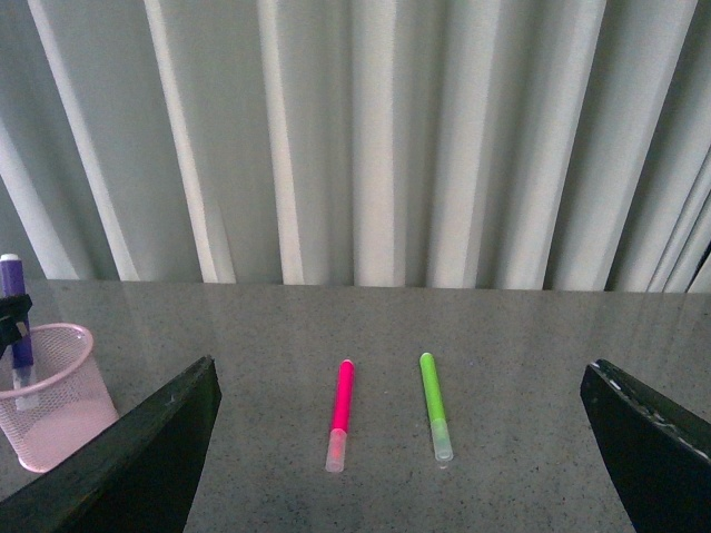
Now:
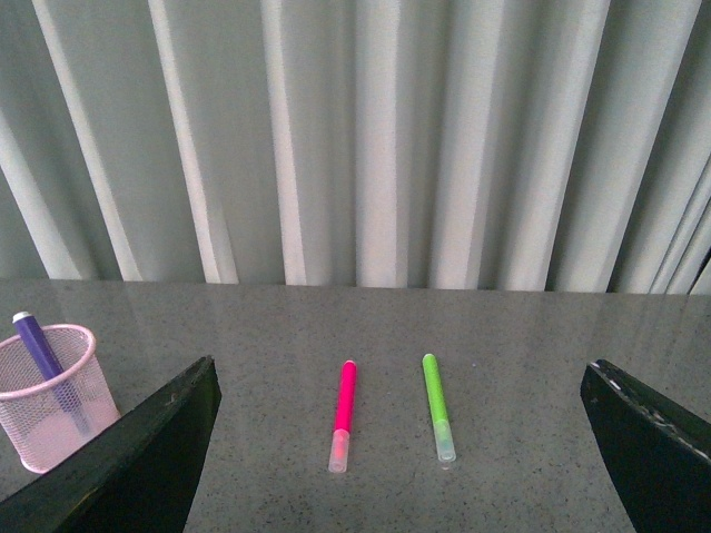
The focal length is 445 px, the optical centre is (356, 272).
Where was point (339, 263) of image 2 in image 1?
[337, 262]
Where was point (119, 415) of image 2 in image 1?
[118, 415]
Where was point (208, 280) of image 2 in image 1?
[205, 280]
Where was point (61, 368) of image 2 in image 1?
[59, 367]
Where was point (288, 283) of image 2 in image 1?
[286, 282]
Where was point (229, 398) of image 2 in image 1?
[226, 398]
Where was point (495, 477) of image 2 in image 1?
[492, 476]
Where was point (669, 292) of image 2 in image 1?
[667, 290]
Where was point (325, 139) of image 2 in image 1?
[322, 138]
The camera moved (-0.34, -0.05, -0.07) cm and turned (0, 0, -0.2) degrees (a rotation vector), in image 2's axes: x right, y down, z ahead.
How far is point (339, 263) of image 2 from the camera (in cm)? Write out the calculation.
In image 1: (337, 262)
Lens distortion: small
Corrected for the turn = (337, 262) rotated by (0, 0, 0.2) degrees = (337, 262)
Shift in x = 337 - 339 = -2 px, too small to triangulate
Depth by eye ≈ 69.4 cm
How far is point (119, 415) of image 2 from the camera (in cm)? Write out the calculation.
In image 1: (118, 415)
Lens distortion: small
Corrected for the turn = (118, 415) rotated by (0, 0, 0.2) degrees = (118, 414)
Shift in x = 118 - 119 = -1 px, too small to triangulate
Depth by eye ≈ 42.7 cm
